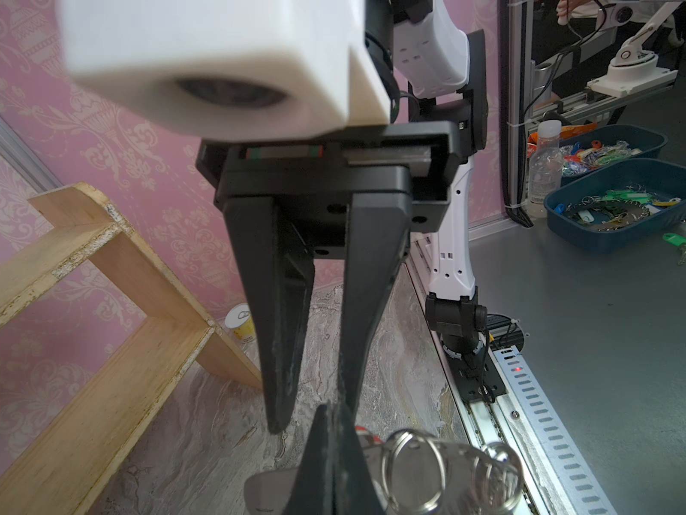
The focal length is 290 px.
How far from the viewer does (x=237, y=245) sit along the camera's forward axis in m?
0.103

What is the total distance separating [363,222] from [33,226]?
835 mm

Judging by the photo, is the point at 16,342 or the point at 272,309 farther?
the point at 16,342

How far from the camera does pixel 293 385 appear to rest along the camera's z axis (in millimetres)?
114

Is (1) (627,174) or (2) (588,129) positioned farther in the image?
(2) (588,129)

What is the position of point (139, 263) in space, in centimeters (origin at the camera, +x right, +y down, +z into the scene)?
(-30.6, 0.8, 42.2)

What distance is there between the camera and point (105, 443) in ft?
1.276

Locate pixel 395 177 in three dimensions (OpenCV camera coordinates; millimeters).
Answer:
(17, -25, 97)

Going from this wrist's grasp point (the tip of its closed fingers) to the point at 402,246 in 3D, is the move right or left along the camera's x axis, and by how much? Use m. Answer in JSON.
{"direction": "right", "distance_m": 0.024}

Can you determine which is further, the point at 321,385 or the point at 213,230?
the point at 213,230

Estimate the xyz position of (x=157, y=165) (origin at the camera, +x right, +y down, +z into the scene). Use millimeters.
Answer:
(-420, -194, 635)

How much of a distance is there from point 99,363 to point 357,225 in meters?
0.840

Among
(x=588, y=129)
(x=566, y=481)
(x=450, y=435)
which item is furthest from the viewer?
(x=588, y=129)

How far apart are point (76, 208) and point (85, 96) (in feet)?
1.067

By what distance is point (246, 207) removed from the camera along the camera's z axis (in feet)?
0.336

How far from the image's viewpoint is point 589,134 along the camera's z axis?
780 millimetres

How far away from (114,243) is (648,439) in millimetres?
759

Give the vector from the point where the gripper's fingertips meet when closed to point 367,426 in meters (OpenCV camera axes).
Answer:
(0.045, 0.223, 0.411)

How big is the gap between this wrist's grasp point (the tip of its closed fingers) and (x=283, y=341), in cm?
2.9

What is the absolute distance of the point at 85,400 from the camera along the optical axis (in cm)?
46.2

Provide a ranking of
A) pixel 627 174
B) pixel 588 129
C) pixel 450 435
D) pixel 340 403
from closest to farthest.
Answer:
pixel 340 403, pixel 450 435, pixel 627 174, pixel 588 129

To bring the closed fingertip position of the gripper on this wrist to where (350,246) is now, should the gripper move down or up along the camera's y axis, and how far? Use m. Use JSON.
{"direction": "up", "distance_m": 0.053}

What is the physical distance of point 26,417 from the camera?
510mm

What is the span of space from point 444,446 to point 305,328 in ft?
0.233

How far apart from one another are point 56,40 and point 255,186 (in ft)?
2.342

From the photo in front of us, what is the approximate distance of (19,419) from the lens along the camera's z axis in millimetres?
500

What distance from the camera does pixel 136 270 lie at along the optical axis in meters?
0.442
